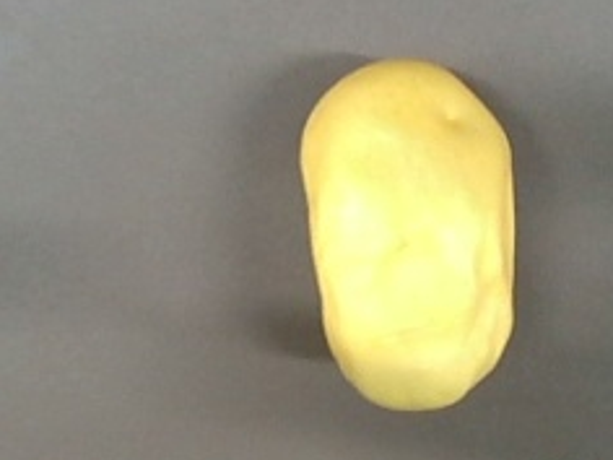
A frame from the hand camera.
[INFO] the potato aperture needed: 5 centimeters.
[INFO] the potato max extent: 9 centimeters.
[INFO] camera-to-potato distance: 25 centimeters.
